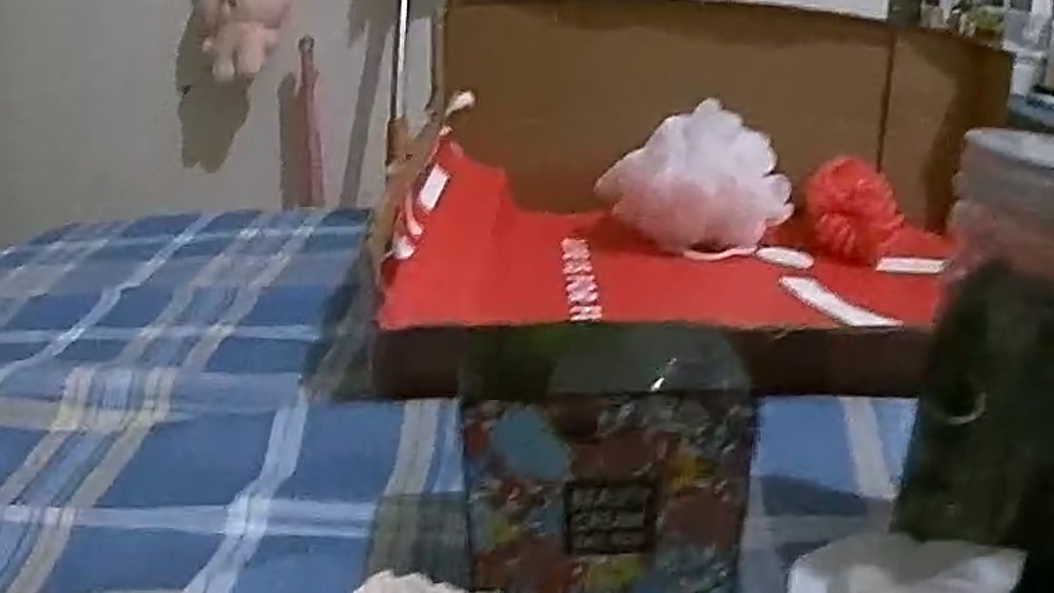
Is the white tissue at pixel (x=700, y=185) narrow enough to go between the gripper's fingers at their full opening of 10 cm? Yes.
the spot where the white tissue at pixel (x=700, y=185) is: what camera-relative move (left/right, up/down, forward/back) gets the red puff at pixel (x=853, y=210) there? Left by 9.0 cm, then up by 0.3 cm, then back by 3.5 cm.
